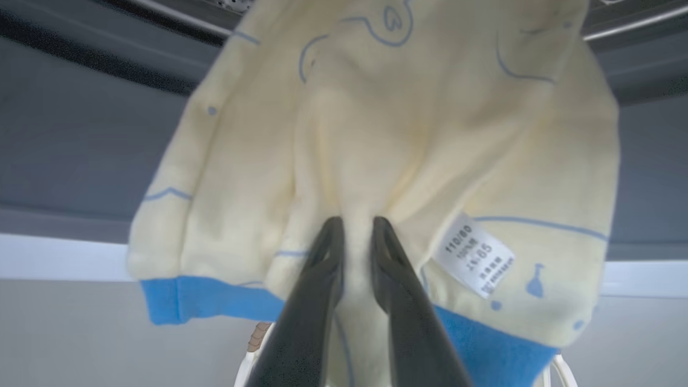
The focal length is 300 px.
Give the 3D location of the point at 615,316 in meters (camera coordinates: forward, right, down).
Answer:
(0.414, 0.402, 0.184)

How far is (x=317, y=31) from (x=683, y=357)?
2.207ft

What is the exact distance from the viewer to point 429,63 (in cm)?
11.1

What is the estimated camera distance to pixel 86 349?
0.405 m

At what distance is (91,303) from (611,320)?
0.738m

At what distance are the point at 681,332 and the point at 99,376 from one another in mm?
838

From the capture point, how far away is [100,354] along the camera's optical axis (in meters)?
0.405

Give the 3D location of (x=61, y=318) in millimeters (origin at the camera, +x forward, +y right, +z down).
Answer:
(408, -382, 170)

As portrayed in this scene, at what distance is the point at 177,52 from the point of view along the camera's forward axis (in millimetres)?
119

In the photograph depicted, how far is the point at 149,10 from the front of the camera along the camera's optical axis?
0.116 metres

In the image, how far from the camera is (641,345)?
0.406m

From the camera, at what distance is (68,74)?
0.094 meters

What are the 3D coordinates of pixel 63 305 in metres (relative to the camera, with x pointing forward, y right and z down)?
(0.410, -0.381, 0.152)

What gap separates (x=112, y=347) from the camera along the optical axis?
0.409m

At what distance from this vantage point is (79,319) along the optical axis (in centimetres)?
40.9
